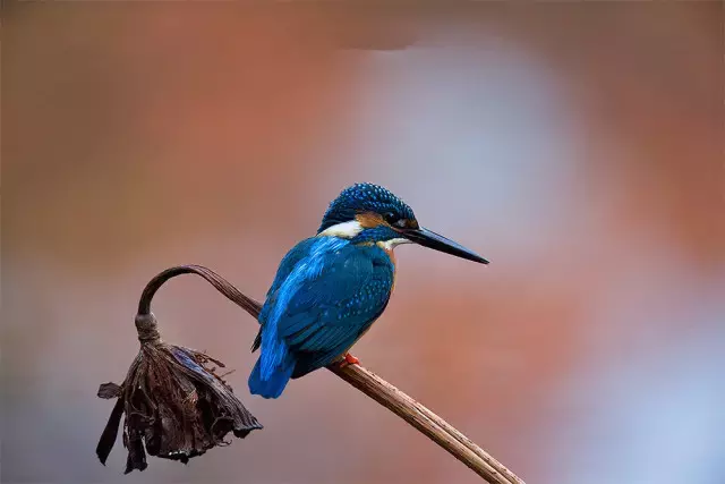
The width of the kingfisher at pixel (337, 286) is 0.049 metres.
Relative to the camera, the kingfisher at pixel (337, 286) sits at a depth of 0.481 metres.
